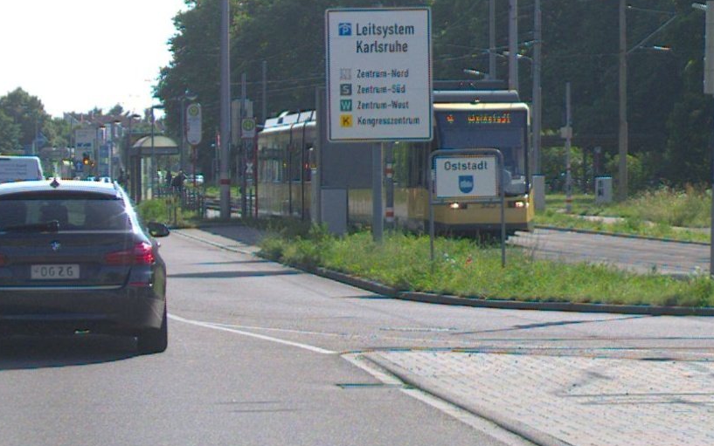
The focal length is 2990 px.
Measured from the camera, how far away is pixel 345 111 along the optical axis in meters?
53.8

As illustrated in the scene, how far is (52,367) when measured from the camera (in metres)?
22.9

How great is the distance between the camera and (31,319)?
23811 mm

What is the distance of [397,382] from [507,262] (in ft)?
70.1

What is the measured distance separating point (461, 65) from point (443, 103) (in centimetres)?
82

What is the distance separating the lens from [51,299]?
2372 centimetres

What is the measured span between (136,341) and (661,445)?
10.5m

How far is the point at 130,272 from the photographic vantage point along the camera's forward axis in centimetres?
2384

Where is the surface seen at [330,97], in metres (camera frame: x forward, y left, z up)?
(53.95, 0.47, 2.25)

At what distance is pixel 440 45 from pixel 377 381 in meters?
32.2

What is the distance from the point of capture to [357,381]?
862 inches

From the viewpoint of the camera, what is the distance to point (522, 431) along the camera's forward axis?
1757 cm

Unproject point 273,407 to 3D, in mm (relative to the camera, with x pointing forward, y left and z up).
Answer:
(19339, 533, -1178)

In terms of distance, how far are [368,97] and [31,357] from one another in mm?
30205

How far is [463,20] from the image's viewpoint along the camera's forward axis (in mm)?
53511

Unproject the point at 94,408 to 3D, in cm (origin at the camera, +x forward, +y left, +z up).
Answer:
(1912, 167, -117)

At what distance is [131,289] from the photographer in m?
23.9
